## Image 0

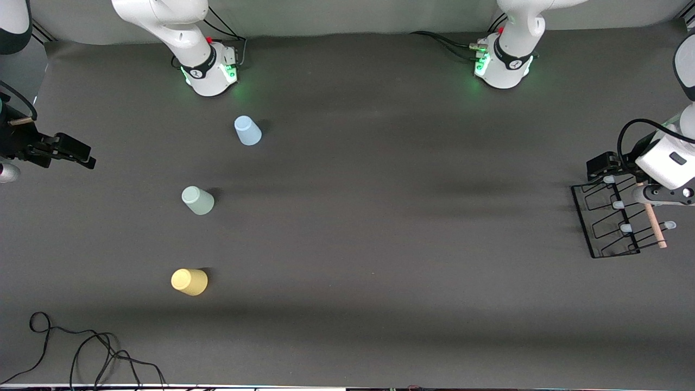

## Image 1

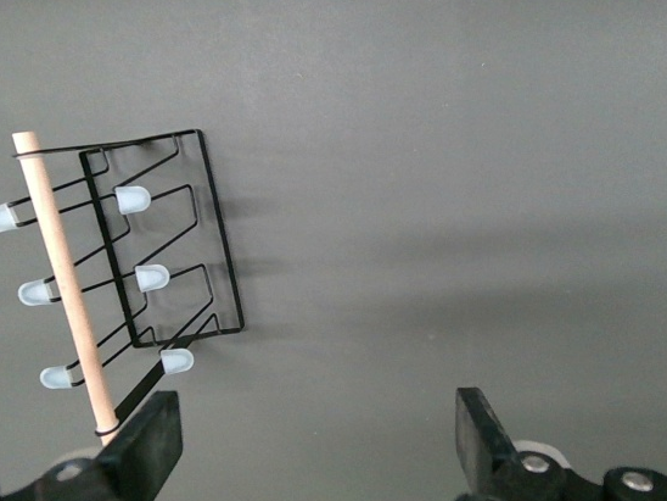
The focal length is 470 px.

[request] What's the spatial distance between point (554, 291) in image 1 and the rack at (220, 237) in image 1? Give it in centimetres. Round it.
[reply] 37
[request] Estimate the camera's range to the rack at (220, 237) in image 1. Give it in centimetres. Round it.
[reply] 51
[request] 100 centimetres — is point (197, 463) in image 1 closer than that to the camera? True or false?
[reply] True
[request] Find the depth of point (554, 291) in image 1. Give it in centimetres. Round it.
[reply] 50
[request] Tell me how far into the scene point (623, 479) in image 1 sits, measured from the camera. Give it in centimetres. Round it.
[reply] 10
